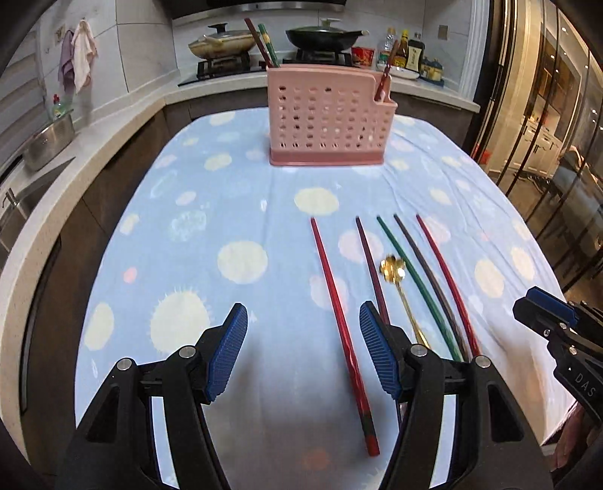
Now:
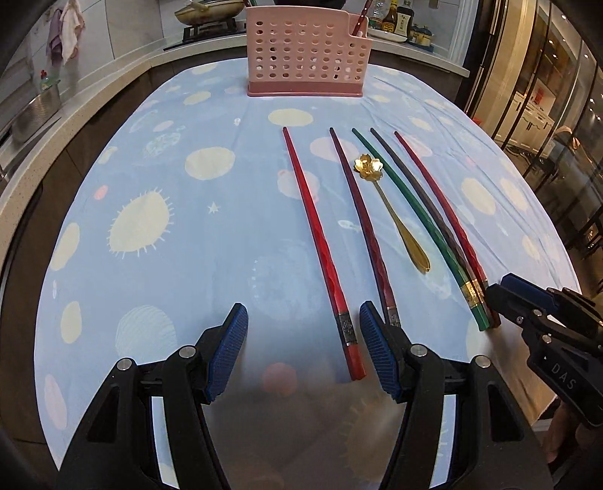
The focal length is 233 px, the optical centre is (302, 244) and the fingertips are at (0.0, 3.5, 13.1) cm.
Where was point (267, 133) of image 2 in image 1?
[295, 223]
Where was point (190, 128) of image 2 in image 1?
[215, 208]
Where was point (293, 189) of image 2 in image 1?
[324, 299]
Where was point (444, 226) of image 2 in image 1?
[455, 323]
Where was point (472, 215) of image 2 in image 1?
[481, 303]
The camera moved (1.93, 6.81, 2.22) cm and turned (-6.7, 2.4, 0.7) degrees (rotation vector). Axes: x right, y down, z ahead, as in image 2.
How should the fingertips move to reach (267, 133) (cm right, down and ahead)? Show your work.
Match in image 1: (295, 223)
Lens distortion: too large to triangulate
Depth by eye ≈ 22.7 cm
Right of the camera ≈ -3.7 cm
Down from the camera ≈ -12.0 cm
Offset = (right, down, depth) − fingertips = (-3.7, -12.0, 22.7) − (0.0, 3.5, 13.1) = (-3.7, -15.5, 9.6) cm
Between the fingers? no
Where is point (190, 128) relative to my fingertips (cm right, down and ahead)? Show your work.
Match in image 1: (215, 208)
Lens distortion: too large to triangulate
Depth by eye ≈ 23.5 cm
Right of the camera ≈ -13.7 cm
Down from the camera ≈ -14.2 cm
Offset = (right, down, depth) − fingertips = (-13.7, -14.2, 23.5) − (0.0, 3.5, 13.1) = (-13.7, -17.7, 10.4) cm
Between the fingers? no
